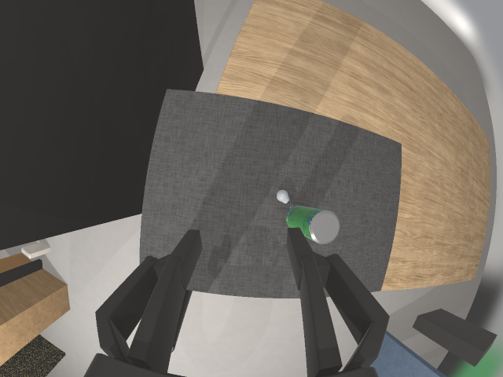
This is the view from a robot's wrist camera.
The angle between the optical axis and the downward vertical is 7 deg.
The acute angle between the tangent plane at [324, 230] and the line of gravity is 90 deg.
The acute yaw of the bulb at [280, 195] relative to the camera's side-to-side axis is 49 deg.
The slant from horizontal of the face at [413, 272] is 0 deg.
